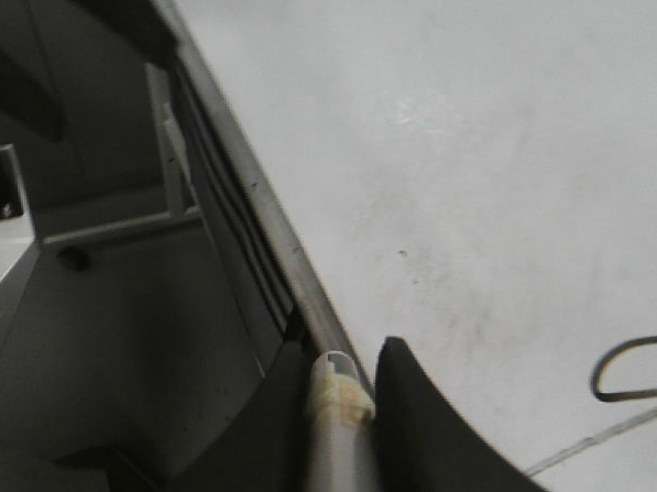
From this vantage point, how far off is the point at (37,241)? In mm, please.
462
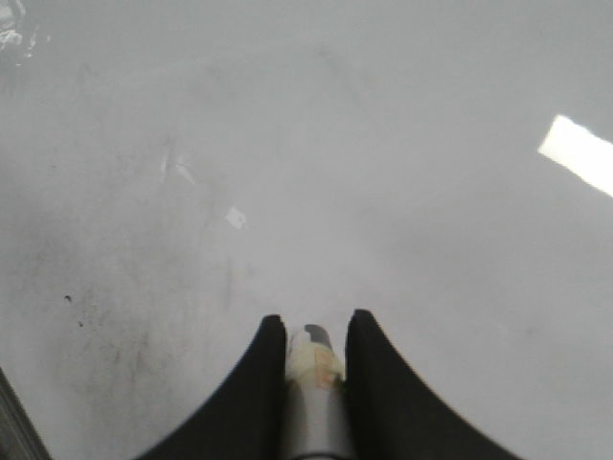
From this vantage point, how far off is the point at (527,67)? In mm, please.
214
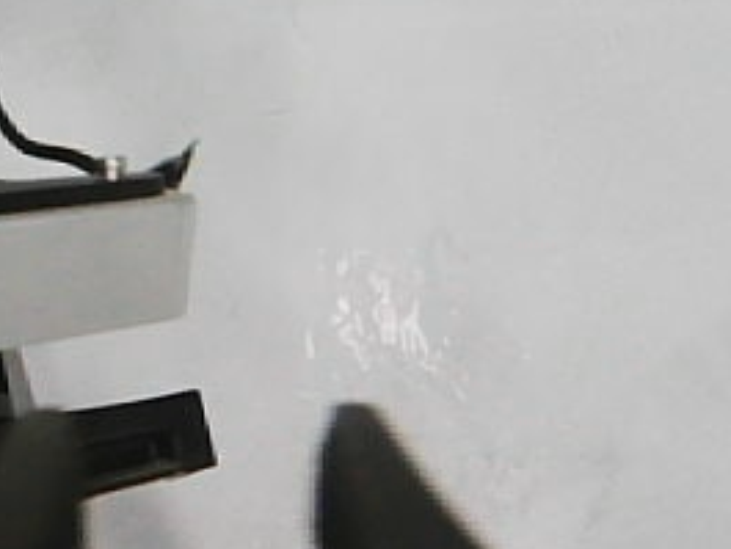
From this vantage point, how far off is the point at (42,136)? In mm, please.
524
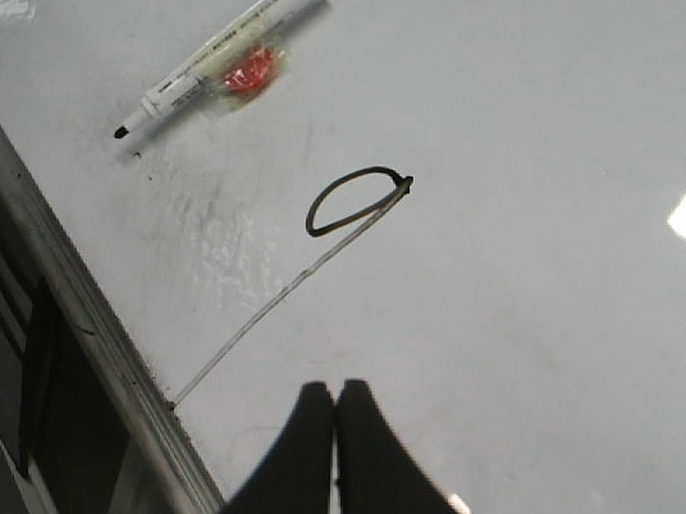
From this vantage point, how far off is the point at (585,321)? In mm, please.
243
